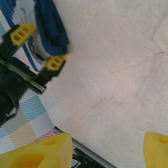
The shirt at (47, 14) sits 260 mm from the gripper's fingertips.
